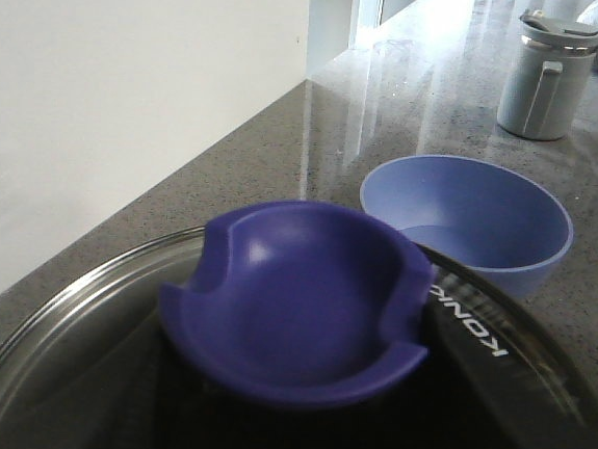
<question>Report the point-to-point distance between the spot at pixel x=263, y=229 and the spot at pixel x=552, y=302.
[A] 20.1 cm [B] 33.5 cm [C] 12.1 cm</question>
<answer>[B] 33.5 cm</answer>
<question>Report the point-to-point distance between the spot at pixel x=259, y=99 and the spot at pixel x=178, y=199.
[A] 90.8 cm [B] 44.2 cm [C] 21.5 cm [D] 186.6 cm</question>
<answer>[C] 21.5 cm</answer>
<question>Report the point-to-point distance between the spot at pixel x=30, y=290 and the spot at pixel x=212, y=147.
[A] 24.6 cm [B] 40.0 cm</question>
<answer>[A] 24.6 cm</answer>
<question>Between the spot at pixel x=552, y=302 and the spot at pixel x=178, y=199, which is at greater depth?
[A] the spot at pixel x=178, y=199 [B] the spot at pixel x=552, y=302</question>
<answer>[A] the spot at pixel x=178, y=199</answer>
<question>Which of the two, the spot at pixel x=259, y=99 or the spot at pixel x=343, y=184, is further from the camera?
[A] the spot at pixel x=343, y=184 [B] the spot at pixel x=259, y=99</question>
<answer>[B] the spot at pixel x=259, y=99</answer>
